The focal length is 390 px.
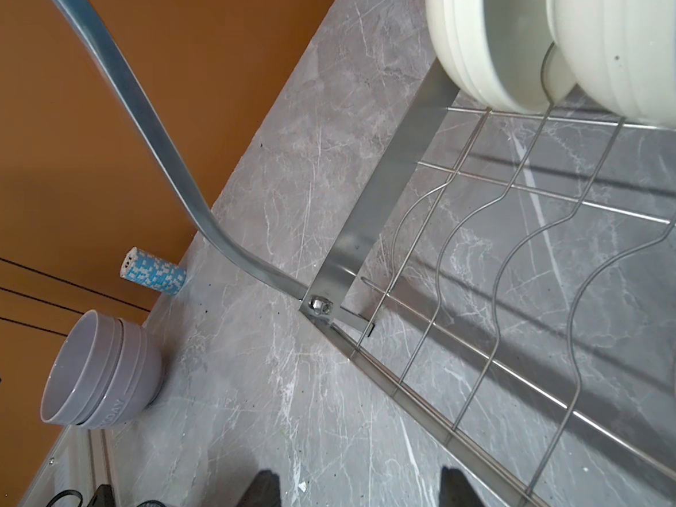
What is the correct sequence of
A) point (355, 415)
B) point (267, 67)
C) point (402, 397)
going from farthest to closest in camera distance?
point (267, 67) → point (355, 415) → point (402, 397)

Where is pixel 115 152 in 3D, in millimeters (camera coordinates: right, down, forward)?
(-297, -125, 546)

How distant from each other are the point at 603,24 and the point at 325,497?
0.912 ft

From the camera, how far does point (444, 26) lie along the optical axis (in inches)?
7.35

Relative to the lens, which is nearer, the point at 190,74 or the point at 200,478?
the point at 200,478

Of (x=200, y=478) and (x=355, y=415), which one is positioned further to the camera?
(x=200, y=478)

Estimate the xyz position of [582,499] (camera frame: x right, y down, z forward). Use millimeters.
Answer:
(112, 105, 165)

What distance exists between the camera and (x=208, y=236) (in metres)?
0.202

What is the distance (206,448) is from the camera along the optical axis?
36.3 cm

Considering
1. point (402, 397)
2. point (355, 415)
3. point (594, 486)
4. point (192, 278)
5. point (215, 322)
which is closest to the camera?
point (594, 486)

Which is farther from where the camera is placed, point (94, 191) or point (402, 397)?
point (94, 191)

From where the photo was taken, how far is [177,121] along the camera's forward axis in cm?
57.4

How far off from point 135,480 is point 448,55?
480 mm

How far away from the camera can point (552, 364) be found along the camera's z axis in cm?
19.6

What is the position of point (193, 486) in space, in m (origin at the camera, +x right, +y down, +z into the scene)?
(-0.131, 0.199, 0.353)

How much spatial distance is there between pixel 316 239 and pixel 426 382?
183mm

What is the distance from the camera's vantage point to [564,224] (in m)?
0.223

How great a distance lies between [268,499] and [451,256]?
21.1cm

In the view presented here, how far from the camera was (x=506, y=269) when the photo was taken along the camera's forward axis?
0.772ft

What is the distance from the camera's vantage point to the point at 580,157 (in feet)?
0.764

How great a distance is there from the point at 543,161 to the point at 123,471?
0.517 meters

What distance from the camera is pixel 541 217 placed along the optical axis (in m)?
0.234

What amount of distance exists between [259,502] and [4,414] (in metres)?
0.690
